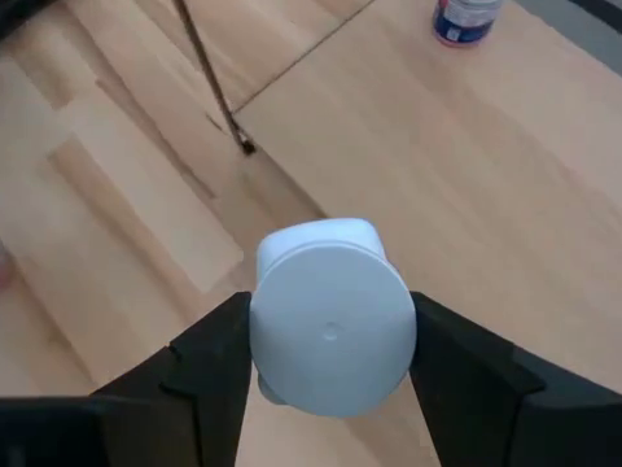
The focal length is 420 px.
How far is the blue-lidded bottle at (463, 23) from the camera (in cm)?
25.2
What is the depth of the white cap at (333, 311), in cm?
10.1
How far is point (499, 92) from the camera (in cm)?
26.6
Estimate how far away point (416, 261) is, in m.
0.245
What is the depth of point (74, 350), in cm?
29.6
